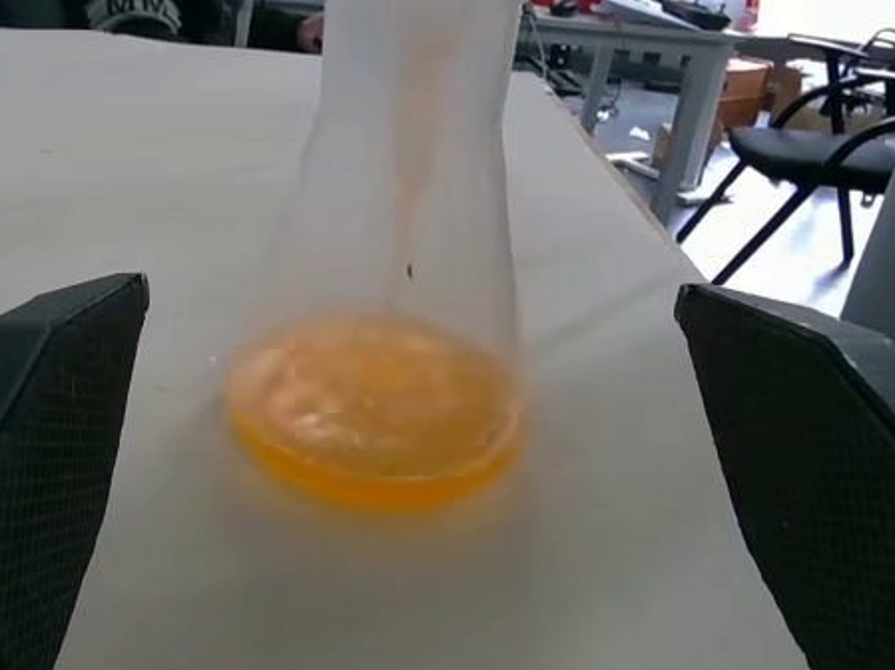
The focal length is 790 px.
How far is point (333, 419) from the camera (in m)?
0.231
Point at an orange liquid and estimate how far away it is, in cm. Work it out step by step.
Pixel: (369, 411)
Opposite edges: (232, 413), (519, 413)
Size in pixels = 519 - 232 = 287 px
Physical size ≈ 9.0 cm
Depth = focal length · physical size / size in pixels = 790 · 9.0 / 287 = 24.8 cm
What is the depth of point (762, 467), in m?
0.082
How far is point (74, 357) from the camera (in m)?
0.077
